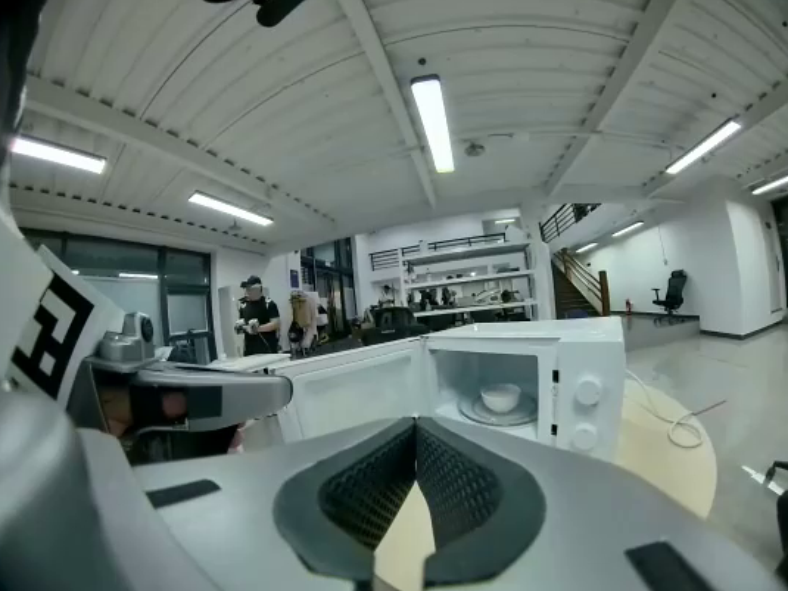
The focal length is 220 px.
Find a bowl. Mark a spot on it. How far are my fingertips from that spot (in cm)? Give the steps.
Where the fingertips would meet: at (403, 412), depth ≈ 10.7 cm
Bowl: at (502, 400), depth ≈ 49.2 cm
Forward = object depth - fingertip depth = 49.2 - 10.7 = 38.5 cm
Right of the fingertips ≈ 21.1 cm
Down from the fingertips ≈ 16.7 cm
Straight-line distance = √(forward² + right² + down²) = √(38.5² + 21.1² + 16.7²) = 47.0 cm
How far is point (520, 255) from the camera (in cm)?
336.8
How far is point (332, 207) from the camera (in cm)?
327.0
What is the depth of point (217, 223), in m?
2.801
